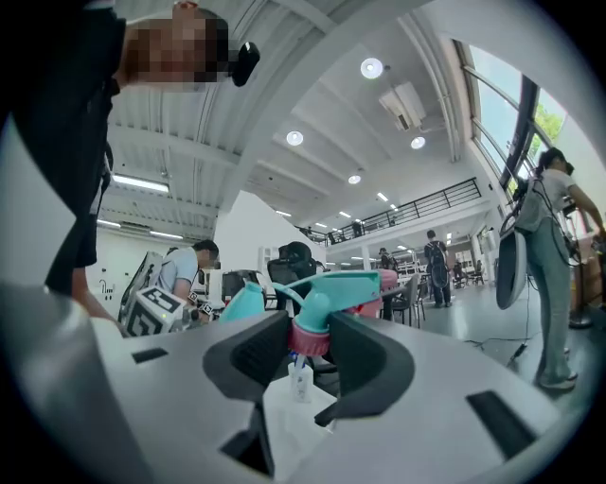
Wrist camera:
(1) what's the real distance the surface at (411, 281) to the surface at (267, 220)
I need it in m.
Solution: 3.83
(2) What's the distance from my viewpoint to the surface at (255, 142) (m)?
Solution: 1.43
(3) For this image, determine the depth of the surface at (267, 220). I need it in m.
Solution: 4.16
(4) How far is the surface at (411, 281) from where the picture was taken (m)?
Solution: 1.41
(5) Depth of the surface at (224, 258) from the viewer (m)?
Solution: 2.88
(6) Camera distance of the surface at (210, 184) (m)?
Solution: 2.33
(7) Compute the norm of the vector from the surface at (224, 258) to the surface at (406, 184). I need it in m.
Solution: 6.29
